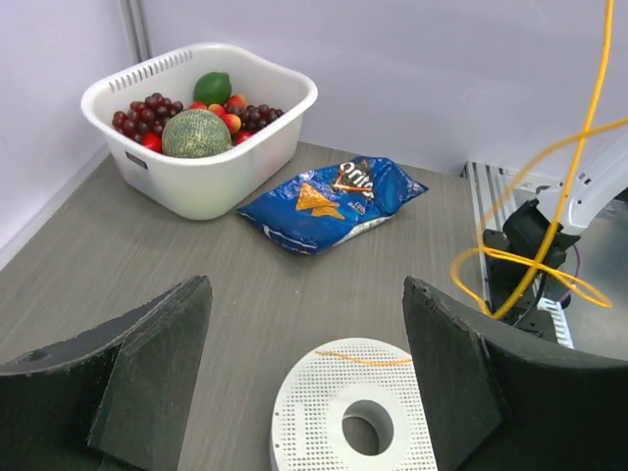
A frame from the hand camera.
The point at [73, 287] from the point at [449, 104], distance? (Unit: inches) around 28.7 inches
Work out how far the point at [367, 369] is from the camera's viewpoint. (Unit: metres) around 0.437 metres
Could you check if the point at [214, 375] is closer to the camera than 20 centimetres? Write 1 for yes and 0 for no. 0
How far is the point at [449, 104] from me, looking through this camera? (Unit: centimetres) around 76.4 centimetres
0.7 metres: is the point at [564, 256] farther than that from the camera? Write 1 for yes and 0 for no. 0
